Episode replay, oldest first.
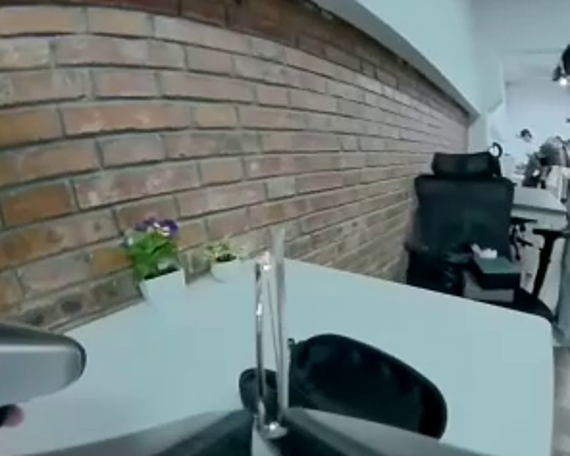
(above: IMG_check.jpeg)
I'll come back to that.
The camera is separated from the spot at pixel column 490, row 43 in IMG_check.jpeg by 239.2 cm.
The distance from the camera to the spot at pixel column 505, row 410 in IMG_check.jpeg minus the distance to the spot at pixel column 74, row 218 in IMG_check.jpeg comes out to -19.0 cm.
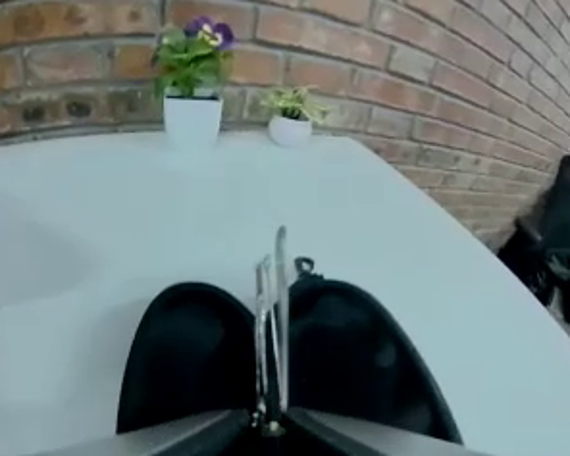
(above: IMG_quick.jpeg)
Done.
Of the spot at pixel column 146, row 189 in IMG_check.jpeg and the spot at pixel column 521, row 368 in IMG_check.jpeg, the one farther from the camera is the spot at pixel column 146, row 189 in IMG_check.jpeg.
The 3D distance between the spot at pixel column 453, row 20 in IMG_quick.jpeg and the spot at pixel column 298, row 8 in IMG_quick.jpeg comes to 32.1 cm.
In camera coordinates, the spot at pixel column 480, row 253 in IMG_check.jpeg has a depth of 122.4 cm.
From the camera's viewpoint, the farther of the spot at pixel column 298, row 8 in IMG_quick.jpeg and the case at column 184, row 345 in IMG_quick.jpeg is the spot at pixel column 298, row 8 in IMG_quick.jpeg.
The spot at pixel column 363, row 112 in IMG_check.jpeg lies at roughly 106.4 cm from the camera.
